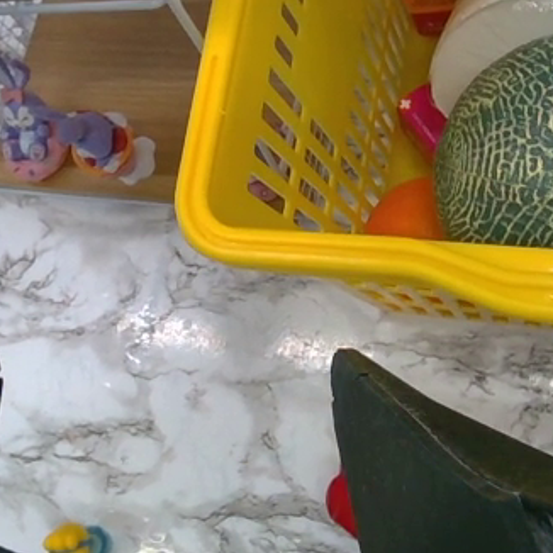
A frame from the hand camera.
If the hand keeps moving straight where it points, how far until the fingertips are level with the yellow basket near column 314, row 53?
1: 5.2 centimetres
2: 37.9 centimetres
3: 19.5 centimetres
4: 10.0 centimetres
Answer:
3
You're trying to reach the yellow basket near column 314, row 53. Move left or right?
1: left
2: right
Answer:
2
